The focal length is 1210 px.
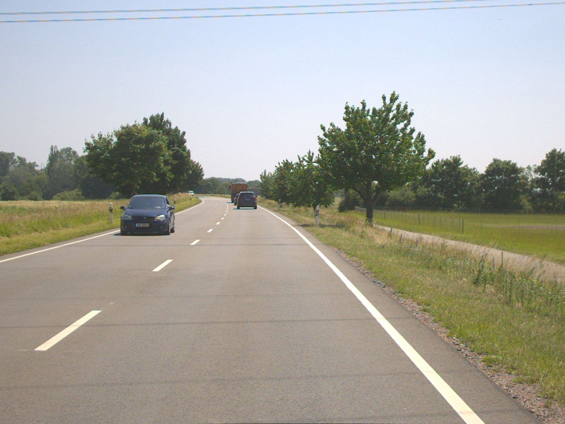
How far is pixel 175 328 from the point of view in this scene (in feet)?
44.7

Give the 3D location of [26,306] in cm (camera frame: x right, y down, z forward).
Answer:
(-338, 124, 1600)

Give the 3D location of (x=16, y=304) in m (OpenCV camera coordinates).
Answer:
(-3.58, 1.23, 16.33)

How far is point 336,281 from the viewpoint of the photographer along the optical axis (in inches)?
822

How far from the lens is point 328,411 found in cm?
850

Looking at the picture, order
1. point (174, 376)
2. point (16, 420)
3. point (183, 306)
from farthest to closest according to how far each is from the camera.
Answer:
1. point (183, 306)
2. point (174, 376)
3. point (16, 420)

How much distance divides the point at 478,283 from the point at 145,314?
880cm

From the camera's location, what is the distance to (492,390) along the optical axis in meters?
9.39

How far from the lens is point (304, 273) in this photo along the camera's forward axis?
22972 millimetres

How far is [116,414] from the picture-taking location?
8.28 metres

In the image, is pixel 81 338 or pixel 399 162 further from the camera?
pixel 399 162

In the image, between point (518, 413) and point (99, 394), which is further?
point (99, 394)

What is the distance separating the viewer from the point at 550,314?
16577 millimetres

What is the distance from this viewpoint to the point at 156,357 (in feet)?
36.8

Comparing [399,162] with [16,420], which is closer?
[16,420]

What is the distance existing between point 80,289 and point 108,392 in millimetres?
9684

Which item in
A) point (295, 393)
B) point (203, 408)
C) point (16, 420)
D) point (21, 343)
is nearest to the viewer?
point (16, 420)

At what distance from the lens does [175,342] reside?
1234 centimetres

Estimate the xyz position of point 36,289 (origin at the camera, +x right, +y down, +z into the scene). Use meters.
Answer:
(-3.75, 1.18, 18.54)

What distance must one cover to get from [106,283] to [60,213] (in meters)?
30.4

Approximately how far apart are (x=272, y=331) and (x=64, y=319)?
2.73 meters

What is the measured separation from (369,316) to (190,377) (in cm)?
521

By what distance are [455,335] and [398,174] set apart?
44.2 metres
